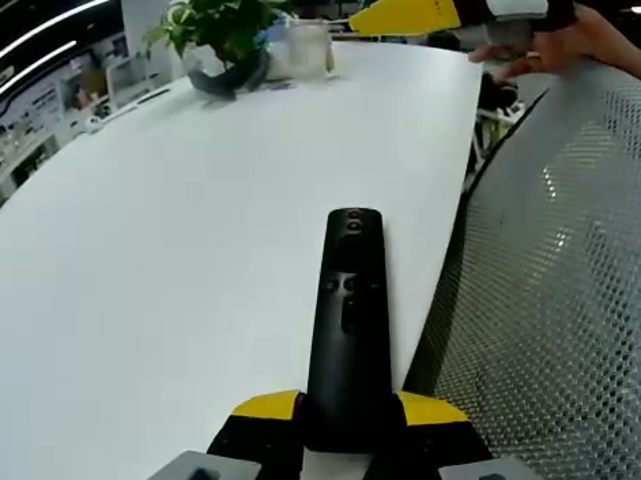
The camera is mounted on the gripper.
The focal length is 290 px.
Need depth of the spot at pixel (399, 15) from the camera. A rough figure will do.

Roughly 10 cm

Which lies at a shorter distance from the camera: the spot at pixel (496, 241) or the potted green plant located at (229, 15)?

The spot at pixel (496, 241)

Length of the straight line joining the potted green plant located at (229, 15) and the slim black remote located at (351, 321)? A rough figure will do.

Roughly 64 cm

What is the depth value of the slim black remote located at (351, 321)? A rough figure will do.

Roughly 12 cm

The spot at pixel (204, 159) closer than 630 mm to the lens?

Yep

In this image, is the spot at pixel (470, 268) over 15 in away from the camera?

Nope

